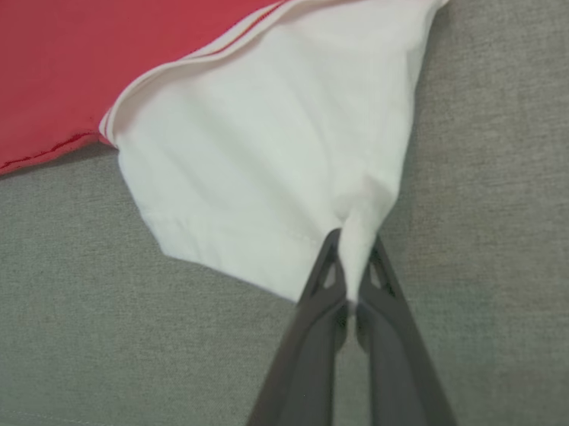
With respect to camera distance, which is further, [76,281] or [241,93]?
[76,281]

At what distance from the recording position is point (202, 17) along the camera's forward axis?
199mm

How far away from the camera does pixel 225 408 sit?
177mm

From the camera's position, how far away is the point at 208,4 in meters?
0.199

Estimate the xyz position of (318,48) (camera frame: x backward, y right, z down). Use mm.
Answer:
(-163, 15, -72)

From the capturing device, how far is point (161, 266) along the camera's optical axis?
0.653 feet

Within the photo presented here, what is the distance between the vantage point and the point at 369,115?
147mm

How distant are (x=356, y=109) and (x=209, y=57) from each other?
0.257 feet

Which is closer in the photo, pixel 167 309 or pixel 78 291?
pixel 167 309

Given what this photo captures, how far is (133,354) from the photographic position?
0.670ft

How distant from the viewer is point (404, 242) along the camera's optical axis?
14.4 cm

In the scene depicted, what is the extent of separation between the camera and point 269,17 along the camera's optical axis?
174 millimetres

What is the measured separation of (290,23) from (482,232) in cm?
12.4

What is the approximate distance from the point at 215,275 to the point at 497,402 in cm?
13.1

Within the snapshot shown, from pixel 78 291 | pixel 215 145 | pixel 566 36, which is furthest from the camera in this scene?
pixel 78 291

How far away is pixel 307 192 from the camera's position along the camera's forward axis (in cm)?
15.6

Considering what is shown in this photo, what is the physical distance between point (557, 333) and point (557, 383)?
1.8 cm

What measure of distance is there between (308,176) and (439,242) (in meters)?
0.060

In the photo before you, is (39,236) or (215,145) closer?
(215,145)

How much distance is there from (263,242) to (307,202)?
0.028 meters

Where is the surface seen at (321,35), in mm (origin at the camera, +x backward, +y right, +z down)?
(-163, 16, -78)

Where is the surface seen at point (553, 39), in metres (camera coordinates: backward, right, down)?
(-0.125, 0.101, -0.067)

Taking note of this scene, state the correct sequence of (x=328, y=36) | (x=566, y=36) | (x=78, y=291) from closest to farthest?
1. (x=566, y=36)
2. (x=328, y=36)
3. (x=78, y=291)
